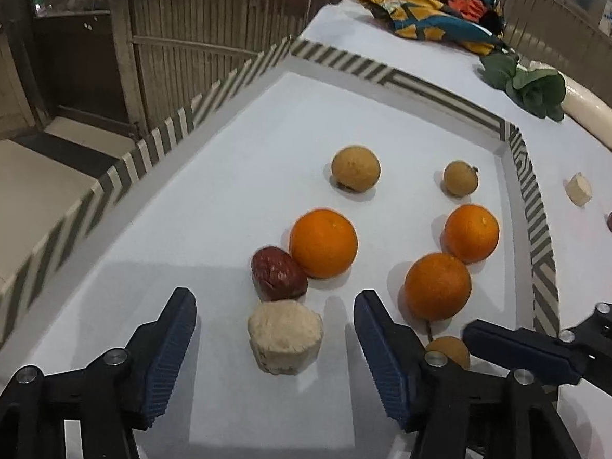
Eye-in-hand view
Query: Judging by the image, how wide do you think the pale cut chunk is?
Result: Maybe 2.7 cm.
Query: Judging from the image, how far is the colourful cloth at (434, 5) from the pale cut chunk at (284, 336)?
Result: Roughly 54.5 cm.
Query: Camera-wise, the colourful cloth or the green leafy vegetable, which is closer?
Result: The green leafy vegetable, by the look of it.
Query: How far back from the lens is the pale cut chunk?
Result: About 11.0 cm from the camera.
